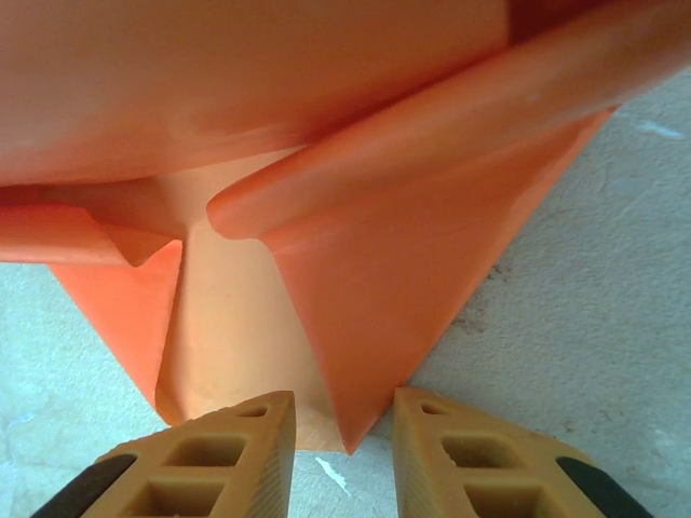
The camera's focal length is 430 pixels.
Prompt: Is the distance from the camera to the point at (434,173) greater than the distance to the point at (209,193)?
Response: no

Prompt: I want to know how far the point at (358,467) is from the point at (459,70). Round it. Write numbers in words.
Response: three inches

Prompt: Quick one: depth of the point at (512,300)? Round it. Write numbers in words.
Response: three inches

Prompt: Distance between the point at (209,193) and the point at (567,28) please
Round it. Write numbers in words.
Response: three inches

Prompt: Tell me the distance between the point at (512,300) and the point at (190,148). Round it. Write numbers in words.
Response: three inches

